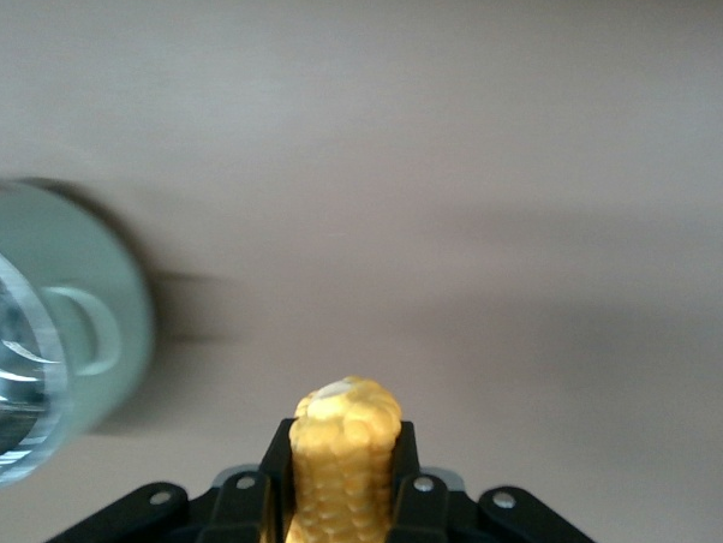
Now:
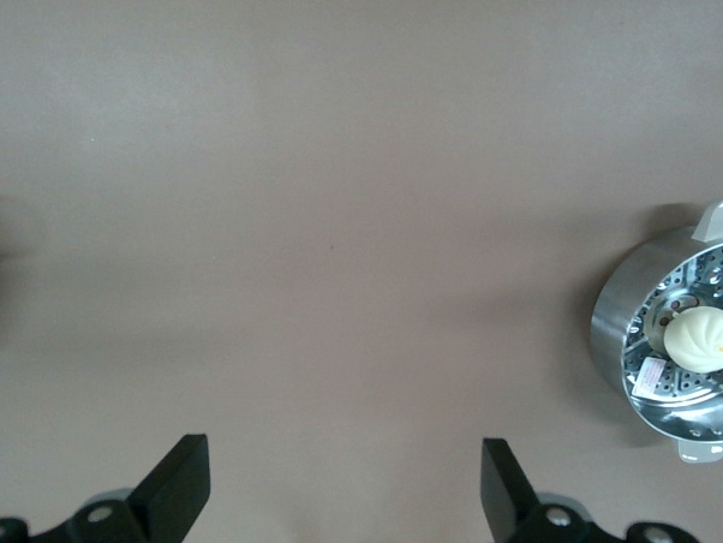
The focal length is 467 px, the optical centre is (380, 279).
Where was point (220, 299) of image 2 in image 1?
[434, 423]
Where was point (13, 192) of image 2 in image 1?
[235, 276]
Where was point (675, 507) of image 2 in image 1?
out of view
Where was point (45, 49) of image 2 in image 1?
[313, 133]
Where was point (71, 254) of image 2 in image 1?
[280, 349]
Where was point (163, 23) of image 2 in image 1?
[455, 122]
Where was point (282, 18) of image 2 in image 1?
[596, 135]
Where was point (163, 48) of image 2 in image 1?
[447, 149]
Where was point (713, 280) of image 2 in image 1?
out of view
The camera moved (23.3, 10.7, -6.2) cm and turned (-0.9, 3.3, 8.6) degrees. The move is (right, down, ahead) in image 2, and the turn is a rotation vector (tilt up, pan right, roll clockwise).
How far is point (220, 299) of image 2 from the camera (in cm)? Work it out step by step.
In image 1: (434, 423)
Lens distortion: small
Corrected for the turn = (434, 423) rotated by (0.9, -3.3, -8.6) degrees = (427, 407)
Parallax in x = 427 - 220 = 207 px
Pixels from centre = 427 - 380 = 47 px
Depth = (focal length * move right - pixels from centre * move ahead) / parallax = (467 * 23.3 - 47 * (-6.2)) / 207 = (10881.1 - (-291.4)) / 207 = 11172.5 / 207 = 54.0 cm
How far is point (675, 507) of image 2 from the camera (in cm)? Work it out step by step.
In image 1: out of view, so can't triangulate
Depth: about 64.1 cm
